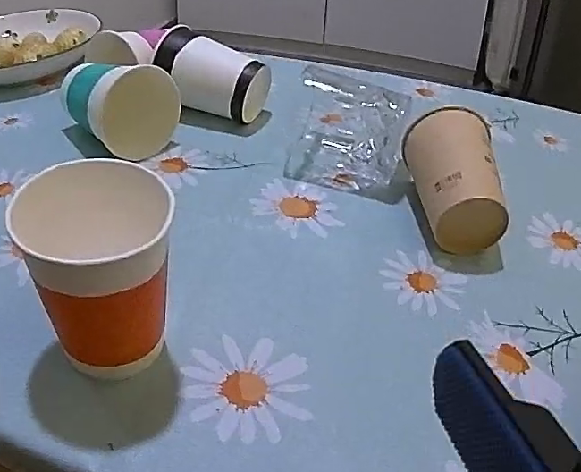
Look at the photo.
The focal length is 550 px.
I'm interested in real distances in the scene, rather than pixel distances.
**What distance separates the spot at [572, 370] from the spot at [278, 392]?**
approximately 17.1 cm

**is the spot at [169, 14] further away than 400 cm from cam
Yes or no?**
no

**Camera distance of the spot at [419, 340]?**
approximately 29.7 cm

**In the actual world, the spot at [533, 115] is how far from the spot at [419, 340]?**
approximately 35.9 cm

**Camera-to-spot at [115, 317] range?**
approximately 22.5 cm

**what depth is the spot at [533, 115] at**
approximately 54.1 cm

